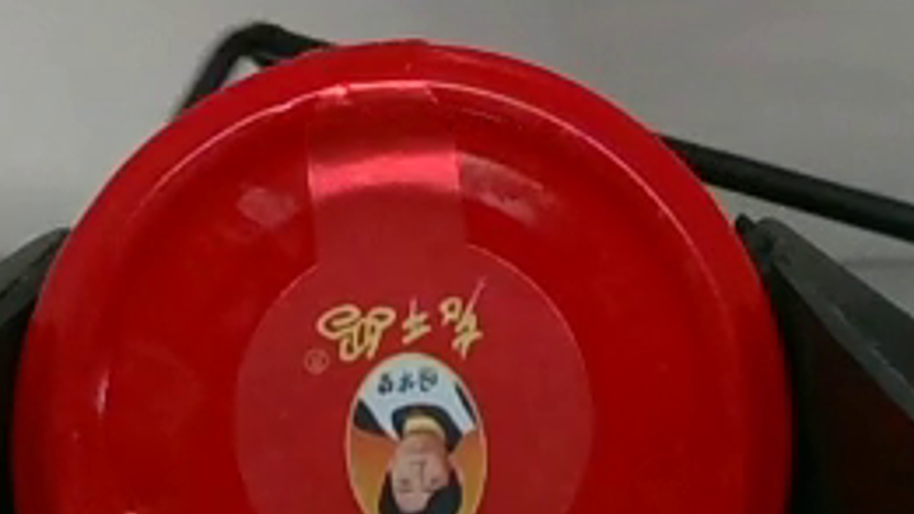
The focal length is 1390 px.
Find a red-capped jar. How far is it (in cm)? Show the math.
Location: (404, 396)
Opposite edges: (15, 442), (786, 442)
Apparent size = 786 - 15 = 771 px
Actual size ≈ 6.2 cm
Distance = focal length * actual size / apparent size = 1390 * 6.2 / 771 = 11.2 cm
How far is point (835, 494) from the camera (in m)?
0.108
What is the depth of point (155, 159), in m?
0.120
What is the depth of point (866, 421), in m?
0.100
